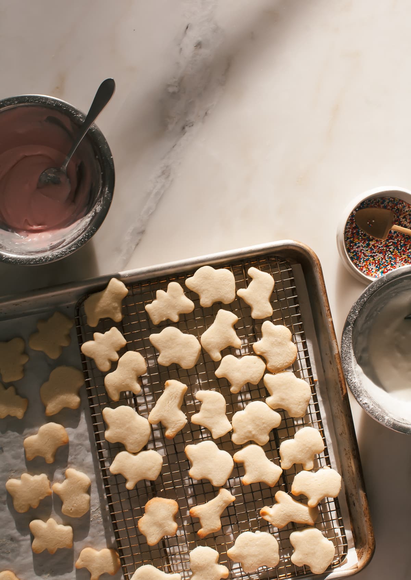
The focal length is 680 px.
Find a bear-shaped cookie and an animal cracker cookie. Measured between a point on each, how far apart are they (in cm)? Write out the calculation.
Bear-shaped cookie: at (258, 293), depth ≈ 74.2 cm
Animal cracker cookie: at (170, 408), depth ≈ 73.3 cm
Gap in the image plane ≈ 15.8 cm
Depth gap = 74.2 - 73.3 = 0.9 cm
Total distance = √(gap in the image plane² + depth gap²) = √(15.8² + 0.9²) = 15.8 cm
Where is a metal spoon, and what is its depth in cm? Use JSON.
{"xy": [87, 123], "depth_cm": 67.9}
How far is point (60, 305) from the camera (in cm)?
77.0
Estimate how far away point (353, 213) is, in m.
0.772
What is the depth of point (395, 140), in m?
0.801
